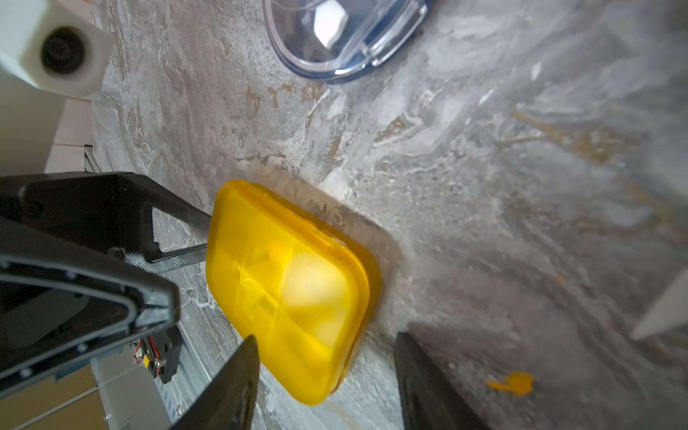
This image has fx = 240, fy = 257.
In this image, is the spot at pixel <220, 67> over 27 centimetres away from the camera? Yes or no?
no
